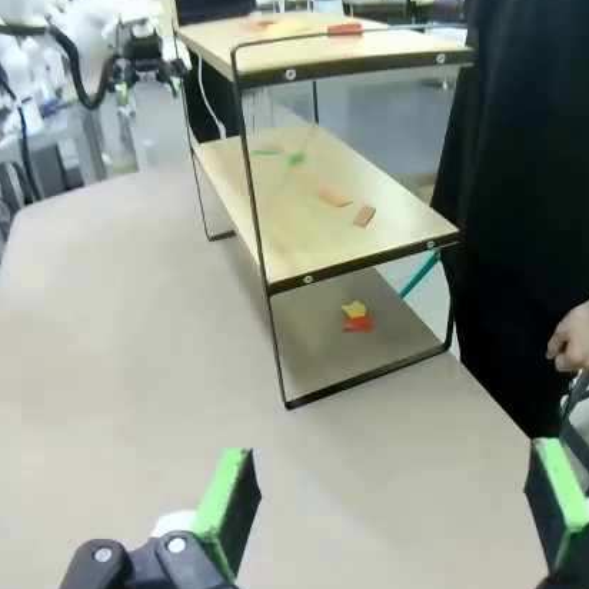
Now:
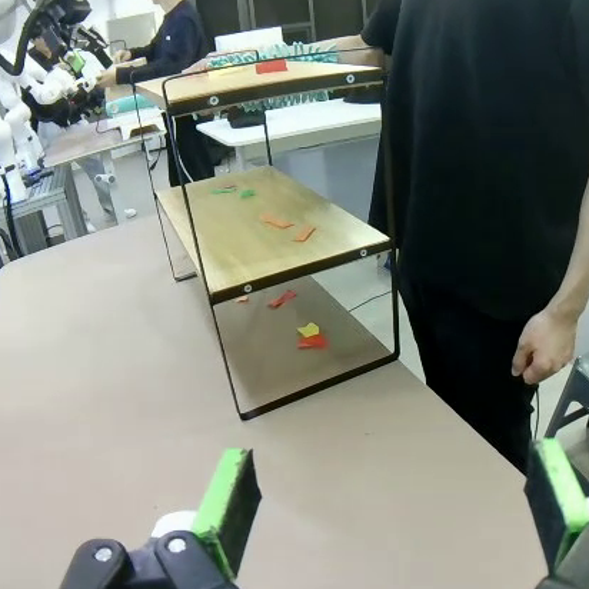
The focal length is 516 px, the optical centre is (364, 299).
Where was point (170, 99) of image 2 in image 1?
[240, 69]
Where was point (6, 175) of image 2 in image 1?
[22, 107]
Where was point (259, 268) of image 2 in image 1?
[319, 255]
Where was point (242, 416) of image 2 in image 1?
[287, 405]
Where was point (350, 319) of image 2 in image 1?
[400, 302]
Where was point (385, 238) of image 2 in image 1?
[454, 229]
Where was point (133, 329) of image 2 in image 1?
[164, 294]
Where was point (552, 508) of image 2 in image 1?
on the gripper
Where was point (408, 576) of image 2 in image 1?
out of view
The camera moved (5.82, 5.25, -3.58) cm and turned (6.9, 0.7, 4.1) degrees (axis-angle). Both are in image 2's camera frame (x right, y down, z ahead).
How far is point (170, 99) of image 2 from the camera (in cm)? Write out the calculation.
Same point in image 1: (240, 69)
Lens distortion: too large to triangulate
Estimated depth ≈ 38.1 cm
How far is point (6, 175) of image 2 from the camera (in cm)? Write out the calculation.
Same point in image 1: (22, 107)
Lens distortion: too large to triangulate
Estimated depth ≈ 189.2 cm
